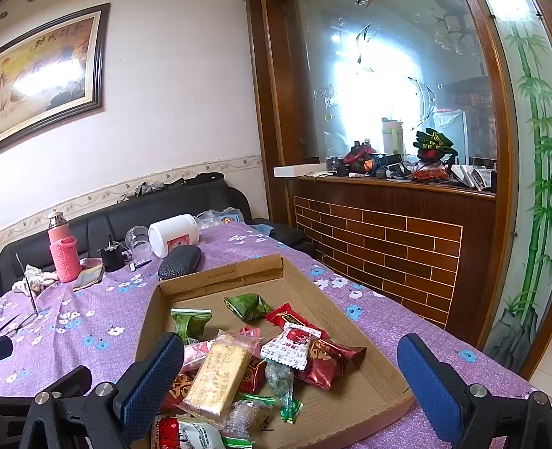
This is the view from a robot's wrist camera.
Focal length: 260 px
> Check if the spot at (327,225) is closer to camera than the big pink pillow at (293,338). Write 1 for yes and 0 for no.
not found
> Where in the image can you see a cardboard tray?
(277,448)
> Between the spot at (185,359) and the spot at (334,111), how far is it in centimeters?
about 138.7 cm
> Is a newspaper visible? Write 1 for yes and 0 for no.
0
